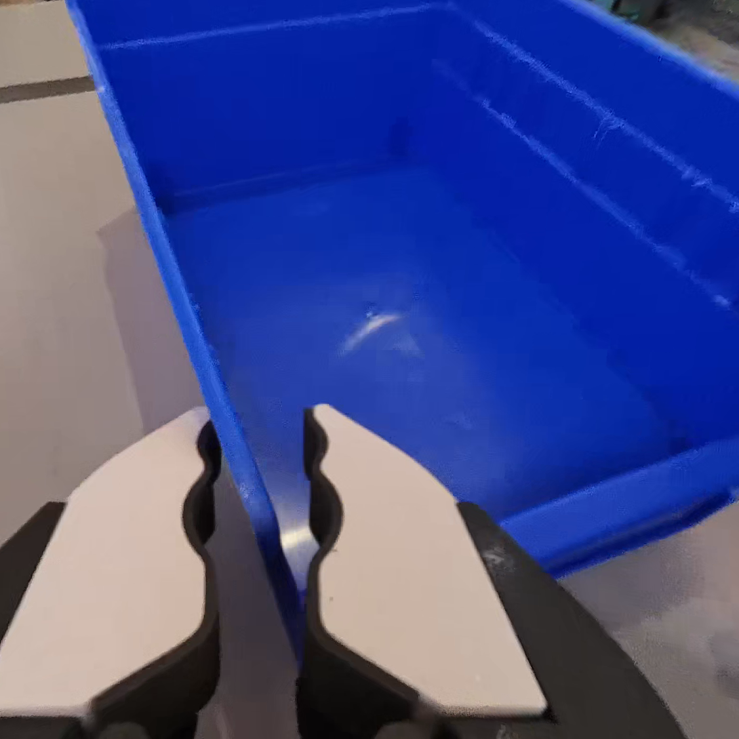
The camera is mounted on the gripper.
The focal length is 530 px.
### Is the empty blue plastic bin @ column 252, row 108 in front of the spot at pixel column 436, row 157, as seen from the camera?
yes

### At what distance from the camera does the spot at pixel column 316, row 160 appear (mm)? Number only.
355

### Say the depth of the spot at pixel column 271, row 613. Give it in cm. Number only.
17.2

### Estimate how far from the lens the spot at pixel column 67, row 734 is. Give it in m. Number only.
0.049

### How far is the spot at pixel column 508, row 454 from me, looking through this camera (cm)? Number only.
23.6

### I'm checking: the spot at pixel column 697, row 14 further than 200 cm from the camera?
yes

